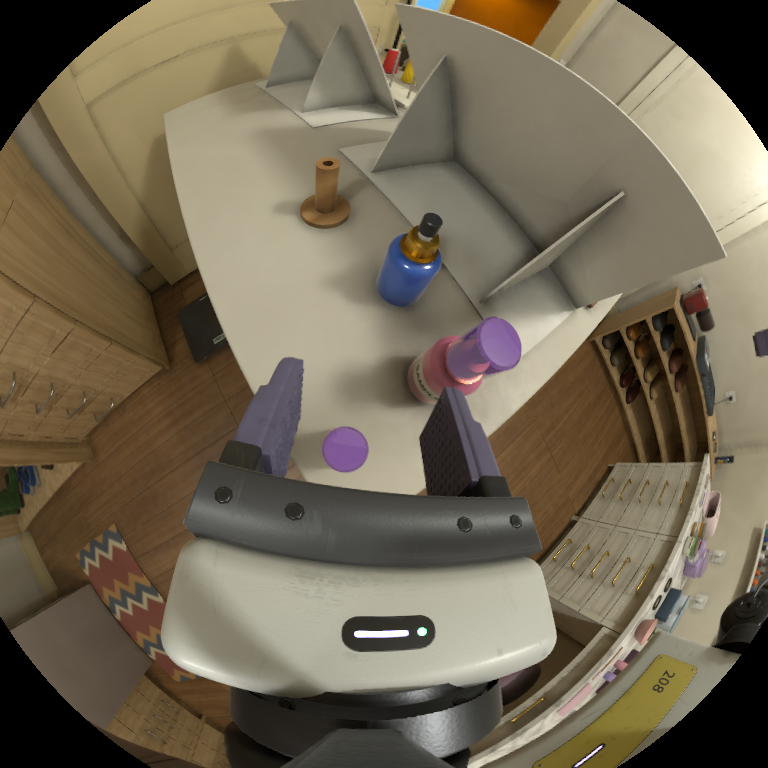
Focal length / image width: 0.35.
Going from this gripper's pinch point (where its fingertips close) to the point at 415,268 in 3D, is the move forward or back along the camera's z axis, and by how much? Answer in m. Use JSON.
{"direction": "forward", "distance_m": 0.086}

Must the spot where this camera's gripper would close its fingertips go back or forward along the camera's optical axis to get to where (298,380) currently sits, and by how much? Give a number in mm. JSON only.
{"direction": "back", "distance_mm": 24}

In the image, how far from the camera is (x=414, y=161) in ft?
1.066

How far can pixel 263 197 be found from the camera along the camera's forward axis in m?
0.276

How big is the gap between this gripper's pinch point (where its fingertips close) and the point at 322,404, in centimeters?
13.0

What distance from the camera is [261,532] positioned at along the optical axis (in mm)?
49

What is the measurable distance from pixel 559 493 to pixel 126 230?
239.6 centimetres

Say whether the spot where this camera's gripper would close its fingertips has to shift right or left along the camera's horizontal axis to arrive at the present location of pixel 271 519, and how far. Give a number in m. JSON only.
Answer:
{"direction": "left", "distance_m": 0.017}

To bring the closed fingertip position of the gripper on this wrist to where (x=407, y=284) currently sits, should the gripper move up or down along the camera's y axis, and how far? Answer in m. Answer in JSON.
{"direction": "up", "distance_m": 0.101}

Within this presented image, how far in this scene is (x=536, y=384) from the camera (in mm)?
305

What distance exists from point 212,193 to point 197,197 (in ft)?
0.081

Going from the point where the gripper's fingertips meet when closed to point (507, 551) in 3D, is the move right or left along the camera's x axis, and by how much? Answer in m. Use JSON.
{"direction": "right", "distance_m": 0.041}

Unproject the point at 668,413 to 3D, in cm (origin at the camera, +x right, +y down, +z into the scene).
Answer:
(221.4, 23.0, 125.5)

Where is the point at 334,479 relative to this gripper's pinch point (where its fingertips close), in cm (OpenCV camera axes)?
(-3.9, 8.0, 10.9)

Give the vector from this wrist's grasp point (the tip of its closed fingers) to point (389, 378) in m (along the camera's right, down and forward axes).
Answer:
(0.013, -0.015, 0.137)

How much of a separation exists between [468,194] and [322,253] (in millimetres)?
266

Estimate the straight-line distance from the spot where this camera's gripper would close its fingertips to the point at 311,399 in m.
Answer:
0.132

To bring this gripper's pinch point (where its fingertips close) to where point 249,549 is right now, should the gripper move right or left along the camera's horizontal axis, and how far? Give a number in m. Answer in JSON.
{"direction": "left", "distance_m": 0.022}

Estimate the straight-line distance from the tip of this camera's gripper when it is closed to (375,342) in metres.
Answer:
0.149

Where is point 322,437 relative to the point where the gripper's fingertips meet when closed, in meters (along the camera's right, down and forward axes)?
(-0.050, 0.041, 0.114)
